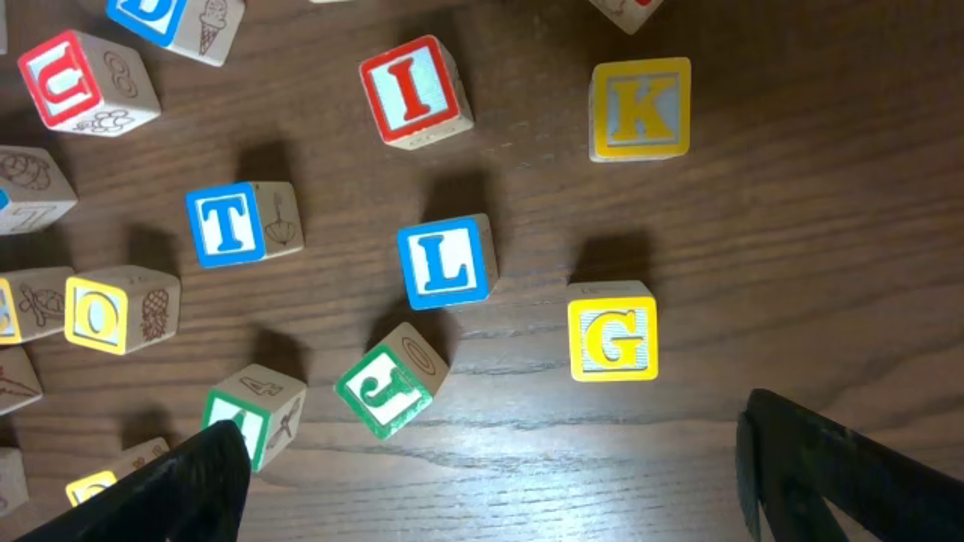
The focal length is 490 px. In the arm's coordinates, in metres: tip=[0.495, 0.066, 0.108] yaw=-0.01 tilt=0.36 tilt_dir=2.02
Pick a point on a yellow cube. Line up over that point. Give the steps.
Yellow cube: pixel (640, 88)
Where the gripper would land: (522, 323)
Offset right in the picture ≈ 0.039 m
Offset up in the picture ≈ 0.086 m
Picture right, in the arm's axes = (cos(yaw), sin(yaw)) = (cos(-0.01), sin(-0.01)) = (1.000, -0.010)
Picture up, in the arm's axes = (-sin(yaw), cos(yaw)) = (0.010, 1.000)
Move = offset right · picture right + offset up · picture up = 0.039 · (1.000, -0.010) + 0.086 · (0.010, 1.000) = (0.040, 0.086) m
Goal = tip + move = (0.495, 0.066) + (0.040, 0.086) = (0.535, 0.152) m
Length of the move = √(0.040² + 0.086²) = 0.095 m
Already lined up (within 0.02 m)? 0.095 ≥ 0.02, so no
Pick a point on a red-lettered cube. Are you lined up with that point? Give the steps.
Red-lettered cube: pixel (85, 74)
Where the gripper would land: (522, 323)
Offset right in the picture ≈ -0.170 m
Offset up in the picture ≈ 0.098 m
Picture right, in the arm's axes = (cos(yaw), sin(yaw)) = (cos(-0.01), sin(-0.01)) = (1.000, -0.010)
Picture up, in the arm's axes = (-sin(yaw), cos(yaw)) = (0.010, 1.000)
Move = offset right · picture right + offset up · picture up = -0.170 · (1.000, -0.010) + 0.098 · (0.010, 1.000) = (-0.169, 0.100) m
Goal = tip + move = (0.495, 0.066) + (-0.169, 0.100) = (0.326, 0.166) m
Length of the move = √((-0.169)² + 0.100²) = 0.196 m
Lined up (within 0.02 m)? 0.196 ≥ 0.02, so no
